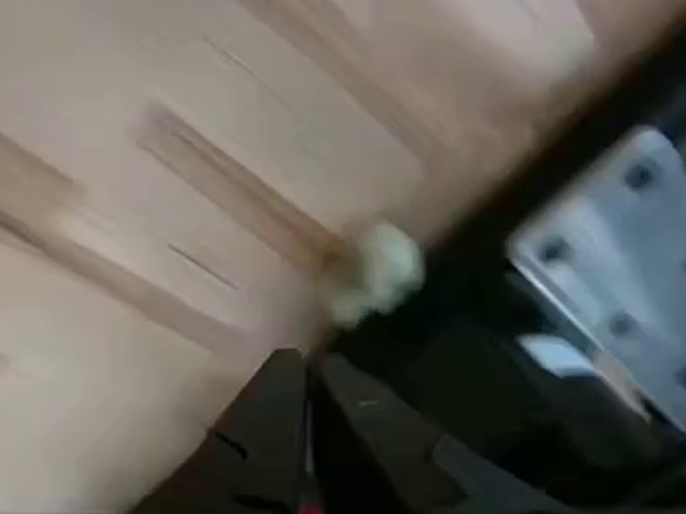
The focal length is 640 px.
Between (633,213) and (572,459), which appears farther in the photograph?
(633,213)

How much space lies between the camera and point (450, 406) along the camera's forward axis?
0.18 m

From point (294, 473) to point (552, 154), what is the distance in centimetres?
15.2

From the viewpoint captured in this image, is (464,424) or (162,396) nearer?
(464,424)

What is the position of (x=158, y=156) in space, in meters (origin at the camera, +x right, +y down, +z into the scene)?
(-0.046, -0.025, 0.155)

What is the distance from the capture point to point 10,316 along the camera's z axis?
166 millimetres

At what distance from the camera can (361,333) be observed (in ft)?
0.67

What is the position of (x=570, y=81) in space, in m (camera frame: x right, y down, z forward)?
(0.062, -0.048, 0.187)

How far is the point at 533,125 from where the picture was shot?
0.19 metres

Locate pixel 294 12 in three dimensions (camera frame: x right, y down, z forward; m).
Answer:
(-0.011, -0.056, 0.147)

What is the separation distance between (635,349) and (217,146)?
0.550ft

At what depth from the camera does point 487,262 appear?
0.622 ft

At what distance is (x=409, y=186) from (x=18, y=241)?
10.8 cm

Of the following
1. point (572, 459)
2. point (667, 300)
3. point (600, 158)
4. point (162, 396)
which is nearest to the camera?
point (572, 459)

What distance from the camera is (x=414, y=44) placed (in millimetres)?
163

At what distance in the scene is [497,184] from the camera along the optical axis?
20.1 centimetres

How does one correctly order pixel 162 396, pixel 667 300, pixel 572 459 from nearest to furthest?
pixel 572 459
pixel 162 396
pixel 667 300

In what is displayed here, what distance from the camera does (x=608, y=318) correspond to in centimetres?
22.2

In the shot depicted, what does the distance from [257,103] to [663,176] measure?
0.372 ft

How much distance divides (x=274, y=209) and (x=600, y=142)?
0.09 metres

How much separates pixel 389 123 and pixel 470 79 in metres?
0.02

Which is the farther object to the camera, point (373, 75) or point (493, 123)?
point (493, 123)

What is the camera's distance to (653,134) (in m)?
0.18
